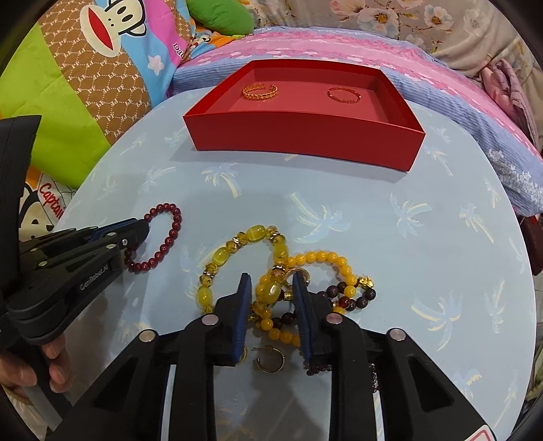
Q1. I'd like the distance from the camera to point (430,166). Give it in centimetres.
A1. Estimated at 18.4 centimetres.

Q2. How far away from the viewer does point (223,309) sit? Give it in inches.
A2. Close to 3.4 inches.

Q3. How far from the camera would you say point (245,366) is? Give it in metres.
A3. I'd say 0.109 metres.

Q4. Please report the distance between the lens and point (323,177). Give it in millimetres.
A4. Close to 183 millimetres.

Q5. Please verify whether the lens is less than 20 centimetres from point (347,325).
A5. yes

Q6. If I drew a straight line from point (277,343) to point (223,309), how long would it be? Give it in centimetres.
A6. 5.2 centimetres or so.

